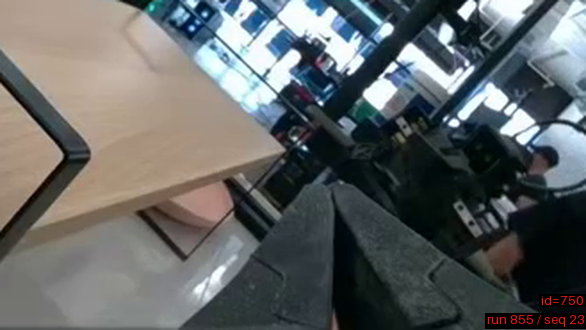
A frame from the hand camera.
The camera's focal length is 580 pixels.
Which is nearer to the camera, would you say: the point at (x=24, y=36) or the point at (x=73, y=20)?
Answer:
The point at (x=24, y=36).
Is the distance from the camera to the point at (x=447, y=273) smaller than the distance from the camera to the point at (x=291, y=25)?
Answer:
Yes.
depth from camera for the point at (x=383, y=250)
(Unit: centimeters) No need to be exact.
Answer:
8 cm.
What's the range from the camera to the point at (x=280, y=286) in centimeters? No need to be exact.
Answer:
7 cm.
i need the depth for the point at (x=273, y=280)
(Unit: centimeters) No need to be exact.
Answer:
7 cm.
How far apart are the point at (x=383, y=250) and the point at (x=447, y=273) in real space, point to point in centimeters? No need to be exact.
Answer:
1 cm.
